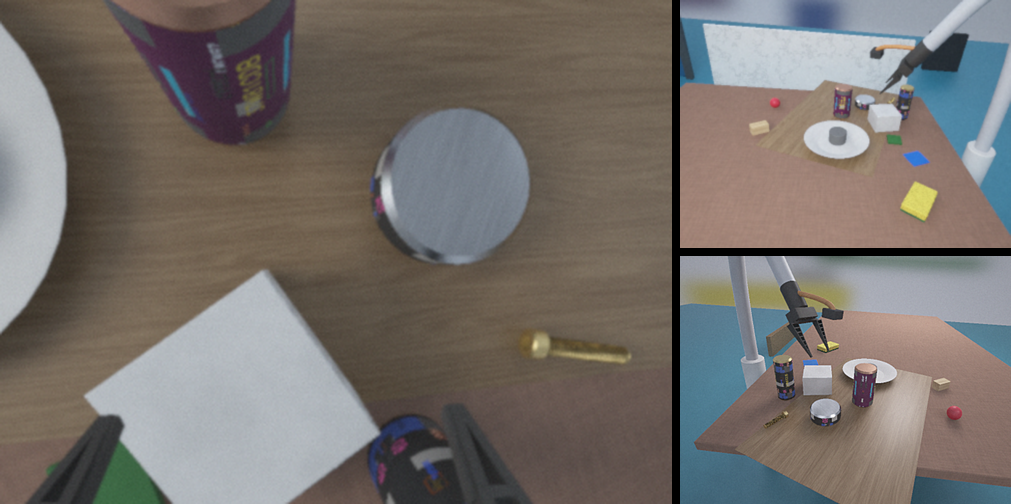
Q1. Nearer to camera: the bolt at (544, 346), or the box at (236, 411)?
A1. box

Q2. For the log: distance between the box at (236, 411) and the bolt at (544, 346) (cm)? Leave out the unit.
A2. 18.3

Q3. Give the depth of the tile at (121, 498) relative to the camera. Measure in cm. Leave out the unit.
A3. 21.9

Q4. What's the distance to the spot at pixel (30, 10) from the camera position (cm)? Leave out the unit.
A4. 23.0

